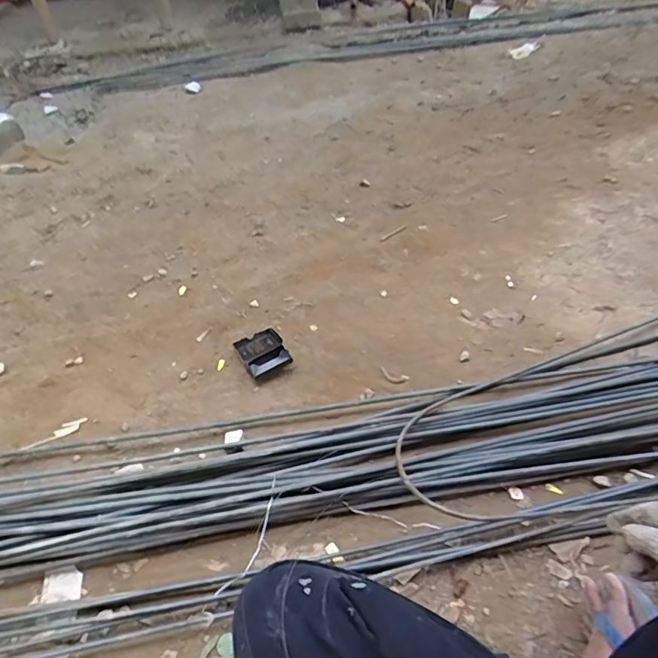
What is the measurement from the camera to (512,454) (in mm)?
824

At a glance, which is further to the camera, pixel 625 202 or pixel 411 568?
pixel 625 202

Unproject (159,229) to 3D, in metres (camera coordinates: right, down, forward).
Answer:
(-0.488, -0.285, 1.453)

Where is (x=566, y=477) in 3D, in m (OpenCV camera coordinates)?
(0.381, 0.239, 0.811)

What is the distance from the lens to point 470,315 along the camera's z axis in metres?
1.09

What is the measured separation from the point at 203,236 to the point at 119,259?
0.23 m

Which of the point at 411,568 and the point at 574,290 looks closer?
the point at 411,568

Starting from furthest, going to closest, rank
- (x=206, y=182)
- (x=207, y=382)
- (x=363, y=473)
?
(x=206, y=182) → (x=207, y=382) → (x=363, y=473)

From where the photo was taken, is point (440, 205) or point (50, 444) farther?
point (440, 205)

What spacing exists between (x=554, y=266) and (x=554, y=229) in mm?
155

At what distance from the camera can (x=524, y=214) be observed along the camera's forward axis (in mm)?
1321

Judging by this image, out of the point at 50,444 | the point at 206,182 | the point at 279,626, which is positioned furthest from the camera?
the point at 206,182

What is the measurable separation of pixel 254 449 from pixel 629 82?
1.67 metres

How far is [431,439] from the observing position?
0.86m

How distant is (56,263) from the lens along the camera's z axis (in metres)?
1.36

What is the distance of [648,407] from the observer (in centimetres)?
86.7

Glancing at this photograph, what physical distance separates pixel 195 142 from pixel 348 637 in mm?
1794

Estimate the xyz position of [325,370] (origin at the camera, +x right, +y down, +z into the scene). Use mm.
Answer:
(-7, 86, 1037)

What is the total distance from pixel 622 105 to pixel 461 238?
0.79 metres

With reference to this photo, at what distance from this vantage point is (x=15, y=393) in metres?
1.03

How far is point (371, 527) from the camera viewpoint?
785 millimetres

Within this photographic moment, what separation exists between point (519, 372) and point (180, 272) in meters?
0.85

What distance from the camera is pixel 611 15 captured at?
177.2 centimetres
